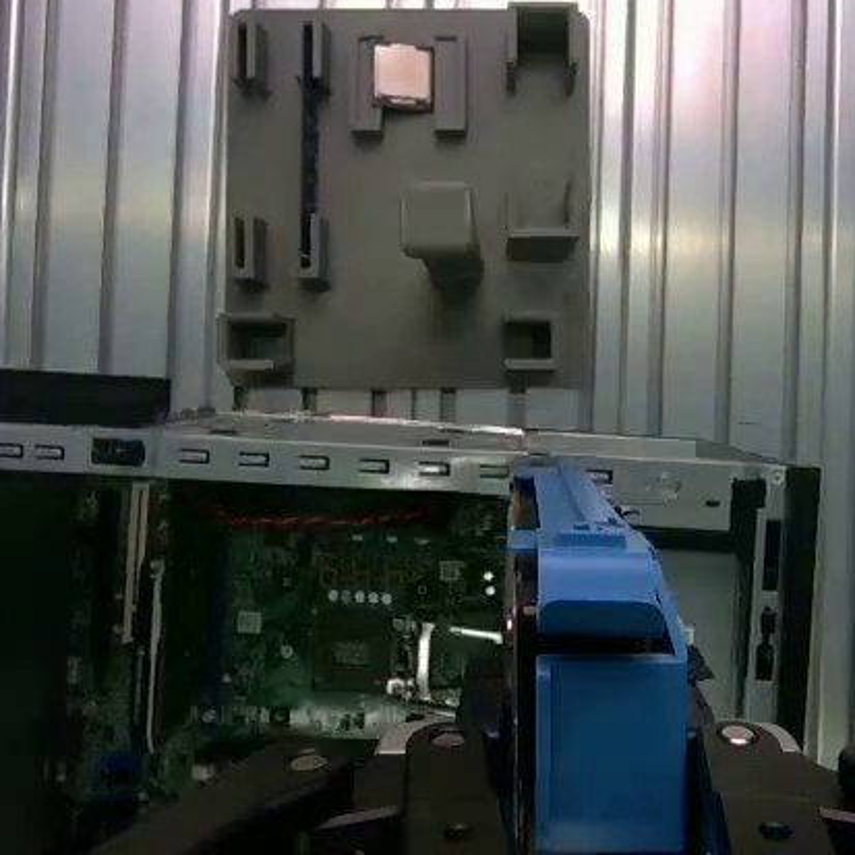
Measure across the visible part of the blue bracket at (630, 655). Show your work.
True size ~ 2.0 cm
Opposite edges: (537, 664), (683, 651)
Size in pixels = sqrt((683 - 537)**2 + (664 - 651)**2) = 147 px
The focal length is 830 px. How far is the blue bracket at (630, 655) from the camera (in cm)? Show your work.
Depth = focal length * true size / size in pixels = 830 * 2.0 / 147 = 11.3 cm
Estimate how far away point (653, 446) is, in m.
0.353
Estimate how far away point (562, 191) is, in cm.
46.7
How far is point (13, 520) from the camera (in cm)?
38.0
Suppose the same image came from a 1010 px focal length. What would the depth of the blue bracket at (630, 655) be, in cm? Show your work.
Depth = focal length * true size / size in pixels = 1010 * 2.0 / 147 = 13.7 cm
